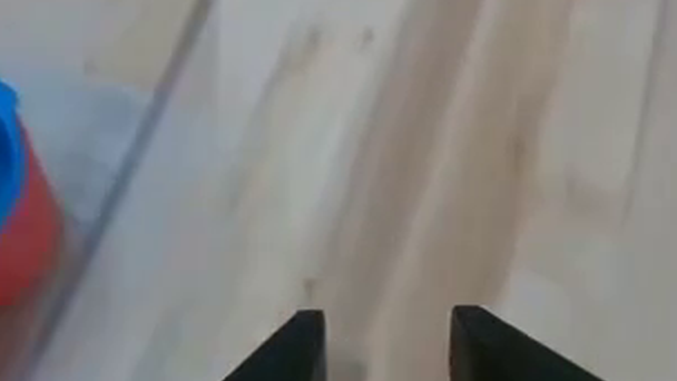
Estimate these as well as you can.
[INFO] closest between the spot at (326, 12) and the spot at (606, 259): the spot at (606, 259)
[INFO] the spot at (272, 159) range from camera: 0.33 meters
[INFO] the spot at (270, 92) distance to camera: 0.35 meters
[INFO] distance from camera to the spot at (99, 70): 0.35 meters
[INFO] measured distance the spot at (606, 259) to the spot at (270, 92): 0.17 meters
